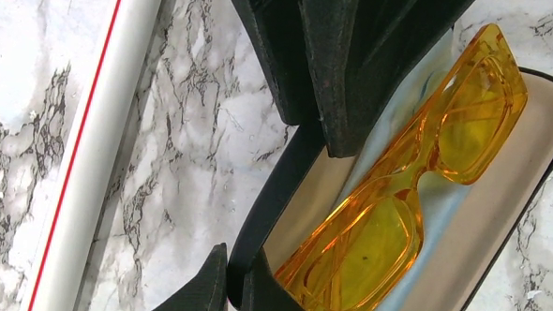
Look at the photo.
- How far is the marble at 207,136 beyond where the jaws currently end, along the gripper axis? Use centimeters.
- Something like 8.1 cm.
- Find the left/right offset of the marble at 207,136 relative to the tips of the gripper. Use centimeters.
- Just about 2.1 cm to the left.
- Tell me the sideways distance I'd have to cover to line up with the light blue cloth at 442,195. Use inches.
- About 3.8 in to the right.
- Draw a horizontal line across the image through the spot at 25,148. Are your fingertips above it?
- No.
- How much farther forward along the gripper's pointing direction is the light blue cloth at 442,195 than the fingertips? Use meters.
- It's 0.036 m.
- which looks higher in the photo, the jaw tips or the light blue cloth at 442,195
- The light blue cloth at 442,195 is higher in the photo.
